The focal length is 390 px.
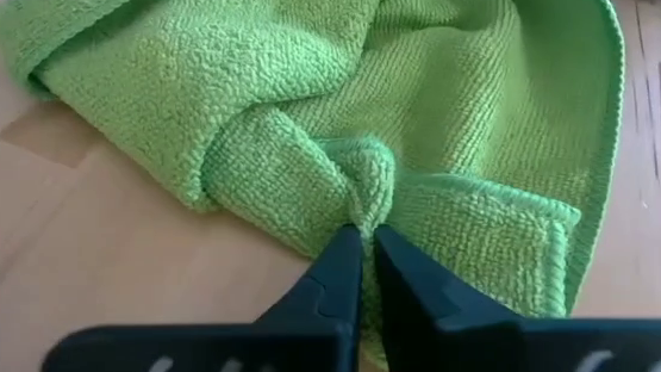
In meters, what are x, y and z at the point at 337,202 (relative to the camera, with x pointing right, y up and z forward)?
(0.002, -0.004, 0.103)

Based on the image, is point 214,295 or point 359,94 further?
point 359,94

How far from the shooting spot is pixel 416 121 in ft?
0.382

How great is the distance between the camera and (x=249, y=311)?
93 mm

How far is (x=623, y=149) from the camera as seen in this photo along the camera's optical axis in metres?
0.116

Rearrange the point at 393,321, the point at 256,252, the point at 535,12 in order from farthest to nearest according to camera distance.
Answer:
the point at 535,12 → the point at 256,252 → the point at 393,321

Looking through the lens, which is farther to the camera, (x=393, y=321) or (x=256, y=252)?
(x=256, y=252)

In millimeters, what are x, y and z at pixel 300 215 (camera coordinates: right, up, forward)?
(-8, -8, 102)

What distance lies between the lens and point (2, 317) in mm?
89

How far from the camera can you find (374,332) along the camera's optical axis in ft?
0.301

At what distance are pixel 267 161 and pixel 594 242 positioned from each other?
0.090 metres

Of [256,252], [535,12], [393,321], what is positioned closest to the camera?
[393,321]

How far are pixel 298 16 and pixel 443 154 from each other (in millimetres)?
60

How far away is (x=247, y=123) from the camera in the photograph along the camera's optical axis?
0.104m

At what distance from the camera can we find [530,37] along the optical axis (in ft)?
0.412

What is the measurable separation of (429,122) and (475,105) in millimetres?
14

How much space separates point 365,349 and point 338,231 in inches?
1.12

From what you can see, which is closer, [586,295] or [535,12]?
[586,295]

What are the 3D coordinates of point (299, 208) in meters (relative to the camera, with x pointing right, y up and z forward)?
(-0.008, -0.006, 0.102)

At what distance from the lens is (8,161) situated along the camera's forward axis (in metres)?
0.106

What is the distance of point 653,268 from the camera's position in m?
0.100

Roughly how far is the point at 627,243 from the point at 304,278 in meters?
0.090

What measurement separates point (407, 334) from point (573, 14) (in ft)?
0.384
